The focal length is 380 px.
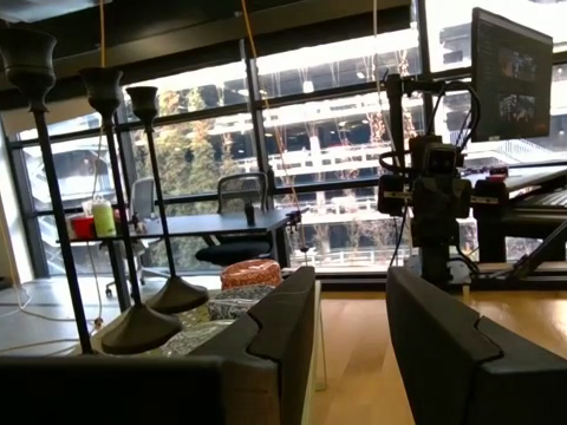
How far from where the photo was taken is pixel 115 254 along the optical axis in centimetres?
303.9

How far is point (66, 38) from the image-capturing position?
3954 millimetres

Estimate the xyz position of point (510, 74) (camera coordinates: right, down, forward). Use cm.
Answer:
(75.5, -45.8, 120.8)

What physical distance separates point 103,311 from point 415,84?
3.079m

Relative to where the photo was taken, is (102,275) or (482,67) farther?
(102,275)

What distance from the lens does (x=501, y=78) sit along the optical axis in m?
1.170

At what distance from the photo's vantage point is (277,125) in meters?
3.545

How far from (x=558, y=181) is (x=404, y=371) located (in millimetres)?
1509

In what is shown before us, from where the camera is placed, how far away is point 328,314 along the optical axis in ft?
2.311

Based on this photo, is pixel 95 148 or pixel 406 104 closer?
pixel 406 104

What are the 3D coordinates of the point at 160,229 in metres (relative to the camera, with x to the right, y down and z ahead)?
(-0.844, 0.119, 2.707)

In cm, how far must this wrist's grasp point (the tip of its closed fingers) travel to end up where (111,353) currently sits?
30.0

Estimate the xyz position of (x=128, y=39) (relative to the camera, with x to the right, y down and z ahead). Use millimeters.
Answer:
(-1472, -1651, 3765)

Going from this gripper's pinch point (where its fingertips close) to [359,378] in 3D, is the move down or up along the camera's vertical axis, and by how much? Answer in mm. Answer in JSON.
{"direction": "down", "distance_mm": 195}

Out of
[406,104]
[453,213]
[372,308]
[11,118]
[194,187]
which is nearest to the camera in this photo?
[453,213]

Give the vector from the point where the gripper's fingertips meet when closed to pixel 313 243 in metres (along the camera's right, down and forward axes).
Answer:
(0.274, 0.278, 3.528)

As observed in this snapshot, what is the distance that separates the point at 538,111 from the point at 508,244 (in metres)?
0.629

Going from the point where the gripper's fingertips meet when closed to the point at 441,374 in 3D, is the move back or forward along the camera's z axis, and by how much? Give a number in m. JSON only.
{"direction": "back", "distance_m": 0.041}

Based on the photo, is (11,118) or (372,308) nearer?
(372,308)

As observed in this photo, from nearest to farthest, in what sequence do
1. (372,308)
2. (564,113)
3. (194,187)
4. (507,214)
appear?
(372,308)
(507,214)
(564,113)
(194,187)

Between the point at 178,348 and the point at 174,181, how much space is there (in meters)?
3.747

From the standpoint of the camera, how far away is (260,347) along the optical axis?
6.2 cm

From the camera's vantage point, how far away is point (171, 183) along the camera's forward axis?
3923mm

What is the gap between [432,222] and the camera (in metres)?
0.687

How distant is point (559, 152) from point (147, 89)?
3.447 m

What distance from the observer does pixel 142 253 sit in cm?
431.6

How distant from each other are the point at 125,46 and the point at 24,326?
2668 mm
